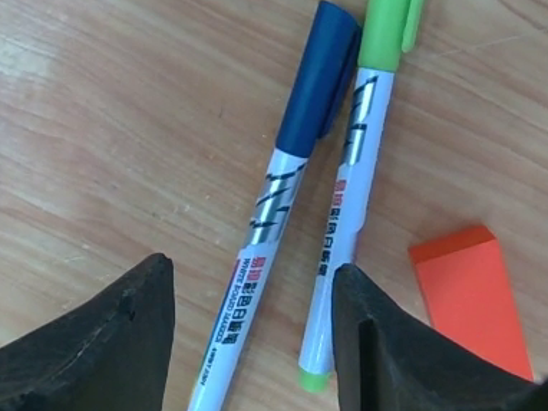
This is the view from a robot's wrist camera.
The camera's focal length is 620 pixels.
**Can you estimate how long the blue pen cap seen at [333, 40] is?
(A) 4.0 centimeters (B) 2.2 centimeters**
(A) 4.0 centimeters

**Check whether the width of the blue pen cap seen at [333, 40] is under 3 centimeters.
(A) Yes (B) No**
(A) Yes

**Estimate the camera's range to the blue pen cap seen at [333, 40].
(A) 4.7 centimeters (B) 8.8 centimeters (C) 2.5 centimeters (D) 16.4 centimeters**
(D) 16.4 centimeters

